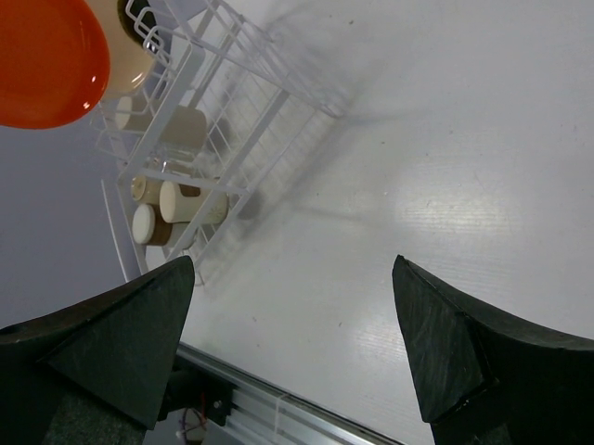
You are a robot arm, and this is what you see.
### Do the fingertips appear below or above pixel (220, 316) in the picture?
above

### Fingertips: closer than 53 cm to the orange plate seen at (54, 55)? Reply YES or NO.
YES

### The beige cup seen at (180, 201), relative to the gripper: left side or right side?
left

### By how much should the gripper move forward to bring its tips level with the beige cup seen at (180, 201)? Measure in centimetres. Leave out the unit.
27.2

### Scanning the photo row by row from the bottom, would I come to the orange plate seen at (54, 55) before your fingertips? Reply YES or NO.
NO

